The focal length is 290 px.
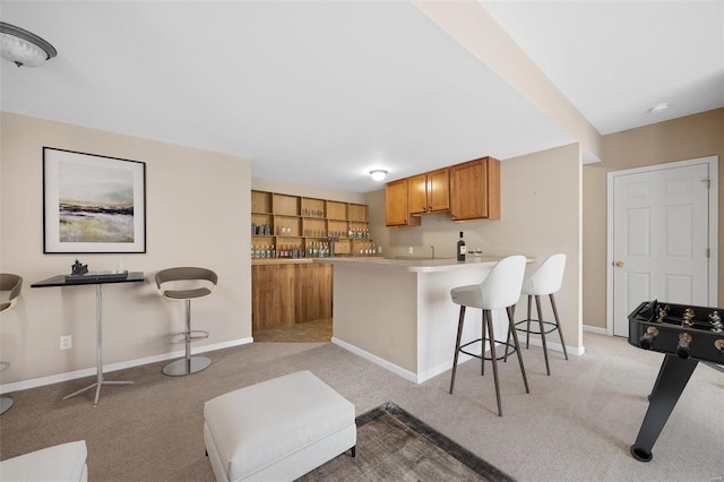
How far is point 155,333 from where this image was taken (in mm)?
3080

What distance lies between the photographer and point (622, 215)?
366 centimetres

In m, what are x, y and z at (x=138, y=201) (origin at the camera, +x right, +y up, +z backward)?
(-2.33, 0.41, -2.99)

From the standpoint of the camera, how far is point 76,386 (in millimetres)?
2545

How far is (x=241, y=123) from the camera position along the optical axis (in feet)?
8.95

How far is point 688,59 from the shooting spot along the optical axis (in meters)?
2.26

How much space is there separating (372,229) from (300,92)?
4.18 m

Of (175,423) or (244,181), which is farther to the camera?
(244,181)

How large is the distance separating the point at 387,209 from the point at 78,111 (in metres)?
4.00

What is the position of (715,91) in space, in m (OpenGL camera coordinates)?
(3.33, 1.41, -2.70)

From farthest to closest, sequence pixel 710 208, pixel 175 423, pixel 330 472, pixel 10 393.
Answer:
pixel 710 208 > pixel 10 393 > pixel 175 423 > pixel 330 472

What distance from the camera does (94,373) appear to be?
109 inches

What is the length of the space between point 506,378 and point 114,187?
4.22 meters

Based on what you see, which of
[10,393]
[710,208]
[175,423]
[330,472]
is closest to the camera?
[330,472]

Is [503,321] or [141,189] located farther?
[503,321]

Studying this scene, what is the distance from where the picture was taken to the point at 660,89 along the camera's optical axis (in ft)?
8.79

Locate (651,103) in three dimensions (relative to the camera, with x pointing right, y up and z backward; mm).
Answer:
(2954, 1405, -2926)

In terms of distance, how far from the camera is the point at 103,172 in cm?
283

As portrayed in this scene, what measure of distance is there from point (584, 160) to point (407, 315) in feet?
10.6

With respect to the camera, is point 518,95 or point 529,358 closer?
point 518,95

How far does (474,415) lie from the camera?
2.06 metres

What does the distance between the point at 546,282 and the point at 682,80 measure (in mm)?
2105

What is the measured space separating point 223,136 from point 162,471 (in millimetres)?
2803
